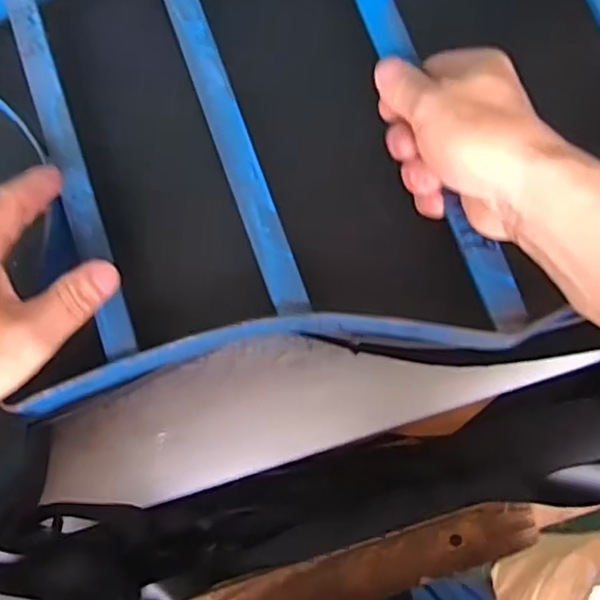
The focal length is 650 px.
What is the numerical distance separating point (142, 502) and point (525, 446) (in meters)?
0.27

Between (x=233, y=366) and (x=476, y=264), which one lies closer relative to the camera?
(x=476, y=264)

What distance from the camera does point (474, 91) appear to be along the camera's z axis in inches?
13.11

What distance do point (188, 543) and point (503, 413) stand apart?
24.2 centimetres

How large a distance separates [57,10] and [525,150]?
34.5 centimetres

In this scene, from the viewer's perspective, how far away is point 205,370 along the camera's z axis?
17.32 inches

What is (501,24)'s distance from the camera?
1.834 ft

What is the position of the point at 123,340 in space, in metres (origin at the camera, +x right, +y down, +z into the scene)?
(-0.105, 0.026, 0.381)

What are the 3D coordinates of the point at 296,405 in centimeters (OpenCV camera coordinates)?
(-0.3, 7.3, 43.5)

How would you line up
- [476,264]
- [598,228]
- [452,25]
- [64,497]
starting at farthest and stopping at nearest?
[452,25] → [64,497] → [476,264] → [598,228]

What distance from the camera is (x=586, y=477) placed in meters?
0.44

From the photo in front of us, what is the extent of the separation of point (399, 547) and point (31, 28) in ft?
1.35

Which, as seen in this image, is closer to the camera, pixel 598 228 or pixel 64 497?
pixel 598 228

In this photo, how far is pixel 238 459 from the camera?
431 millimetres

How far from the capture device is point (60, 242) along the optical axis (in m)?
0.40

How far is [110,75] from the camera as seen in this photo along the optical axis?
505 millimetres

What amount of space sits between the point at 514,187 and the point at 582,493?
9.46 inches

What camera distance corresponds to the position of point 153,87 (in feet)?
1.69

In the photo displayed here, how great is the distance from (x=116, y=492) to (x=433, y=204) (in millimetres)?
271

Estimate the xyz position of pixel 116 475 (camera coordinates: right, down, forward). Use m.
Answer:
(-0.123, 0.118, 0.419)

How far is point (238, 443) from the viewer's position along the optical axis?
434mm

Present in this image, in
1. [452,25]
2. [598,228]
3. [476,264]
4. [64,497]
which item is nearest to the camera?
[598,228]
